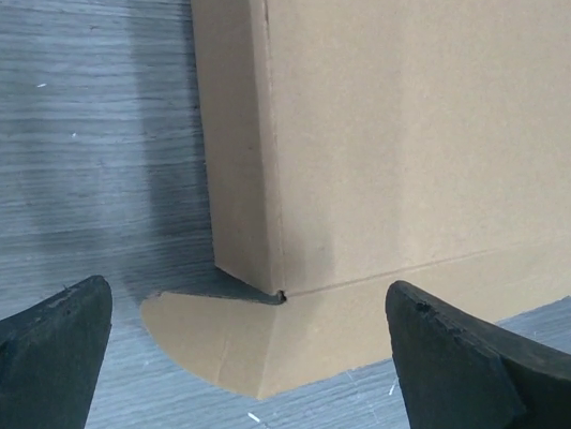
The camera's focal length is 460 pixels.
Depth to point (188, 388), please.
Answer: 221 mm
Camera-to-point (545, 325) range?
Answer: 361 mm
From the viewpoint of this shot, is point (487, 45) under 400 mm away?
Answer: yes
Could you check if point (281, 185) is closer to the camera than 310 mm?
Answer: yes
